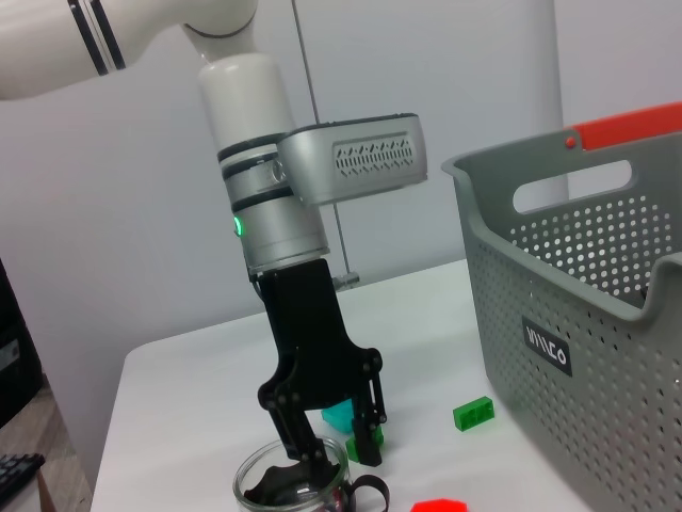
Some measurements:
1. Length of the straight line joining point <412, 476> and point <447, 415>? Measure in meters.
Close to 0.08 meters.
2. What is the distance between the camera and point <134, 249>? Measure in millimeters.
About 807 millimeters.
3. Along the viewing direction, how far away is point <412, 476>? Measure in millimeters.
About 477 millimeters.
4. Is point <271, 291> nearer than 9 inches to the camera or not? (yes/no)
no
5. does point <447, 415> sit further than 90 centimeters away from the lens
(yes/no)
no
